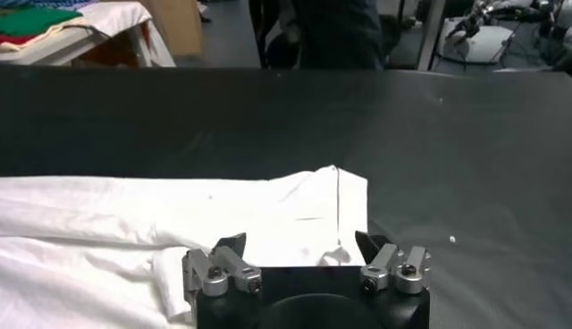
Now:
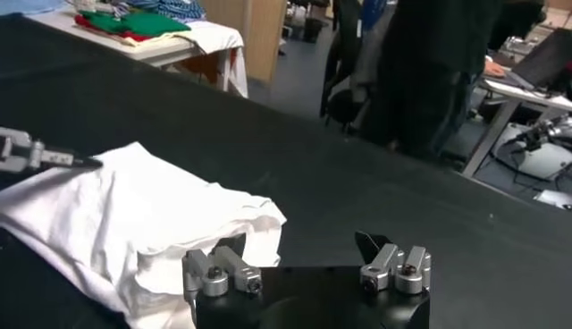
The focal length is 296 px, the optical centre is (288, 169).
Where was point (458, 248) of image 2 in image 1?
[415, 139]
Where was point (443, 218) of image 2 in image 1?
[395, 117]
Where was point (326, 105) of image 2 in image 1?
[265, 57]
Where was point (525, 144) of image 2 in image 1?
[464, 32]
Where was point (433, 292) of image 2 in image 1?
[400, 189]
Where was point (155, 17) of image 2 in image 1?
[33, 12]
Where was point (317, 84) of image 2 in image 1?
[251, 40]
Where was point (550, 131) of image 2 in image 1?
[484, 11]
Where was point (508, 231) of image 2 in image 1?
[460, 109]
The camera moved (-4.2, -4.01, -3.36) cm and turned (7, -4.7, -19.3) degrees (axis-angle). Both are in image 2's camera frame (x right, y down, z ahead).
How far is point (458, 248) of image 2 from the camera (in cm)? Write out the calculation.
Same point in image 1: (415, 139)
Lens distortion: small
Corrected for the turn = (415, 139) rotated by (-7, 4.7, 19.3) degrees = (442, 224)
Parallax in y = 224 − 248 = -24 px
Pixels from centre = 224 − 169 = 55 px
Depth = (focal length × move down − pixels from centre × move ahead) ÷ parallax = (296 × (-4.01) − 55 × (-3.36)) ÷ (-24) = (-1186.96 − (-184.8)) ÷ (-24) = -1002.16 ÷ (-24) = 41.8 cm
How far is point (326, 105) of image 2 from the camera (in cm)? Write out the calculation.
Same point in image 1: (265, 57)
Lens distortion: small
Corrected for the turn = (265, 57) rotated by (-7, 4.7, 19.3) degrees = (320, 99)
Parallax in x = 320 − 326 = -6 px, too small to triangulate
Estimated depth ≈ 193.4 cm
